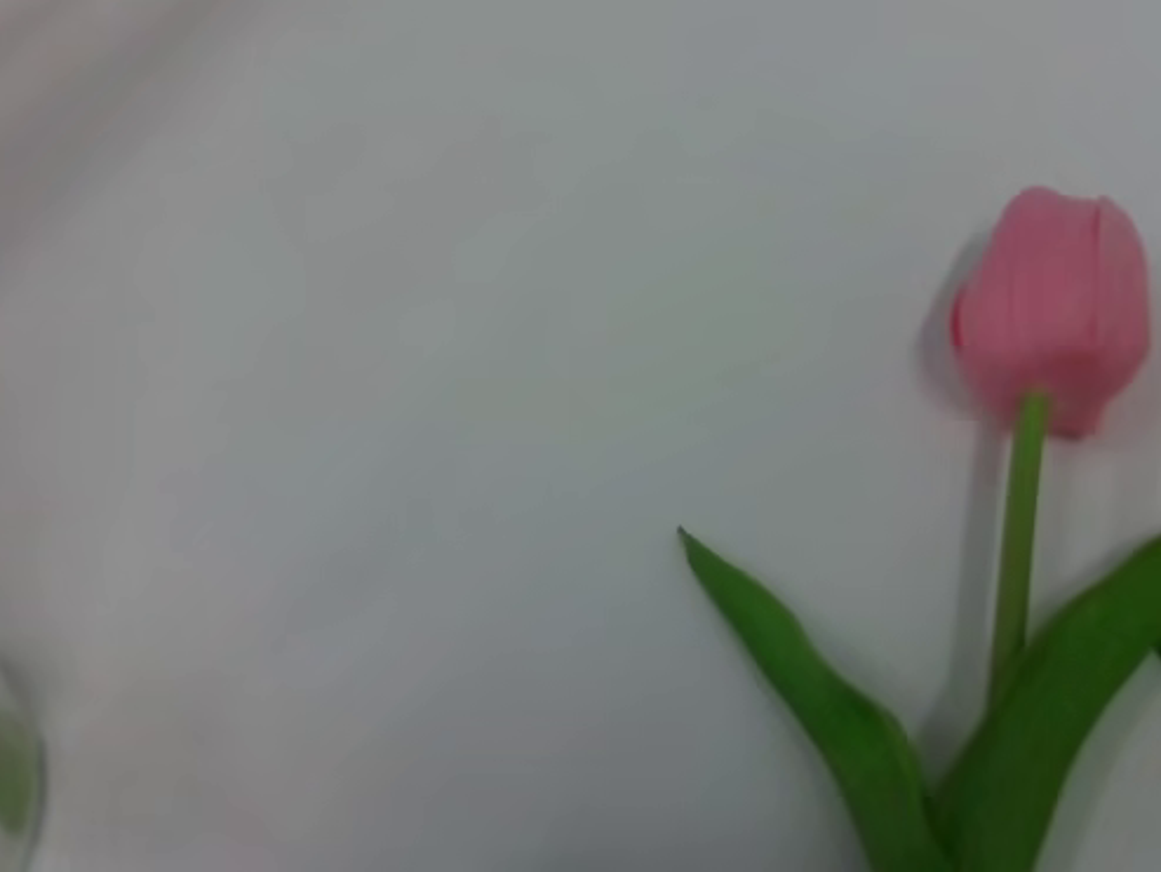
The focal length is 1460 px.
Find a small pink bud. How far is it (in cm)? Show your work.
Position in the image: (1054, 306)
Opposite edges: (1000, 417), (1116, 208)
Span in pixels = √((1116 - 1000)² + (417 - 208)²) = 239 px
True span ≈ 4.9 cm
Depth = focal length × true span / span in pixels = 1460 × 4.9 / 239 = 29.9 cm
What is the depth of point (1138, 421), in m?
0.311
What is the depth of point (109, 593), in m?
0.330
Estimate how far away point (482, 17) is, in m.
0.414
